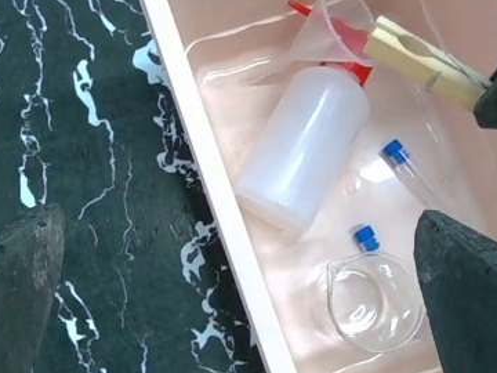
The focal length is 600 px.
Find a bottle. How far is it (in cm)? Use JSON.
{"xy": [294, 163], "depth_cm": 38.1}
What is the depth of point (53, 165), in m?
0.42
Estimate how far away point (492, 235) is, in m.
0.43
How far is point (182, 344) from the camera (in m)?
0.40
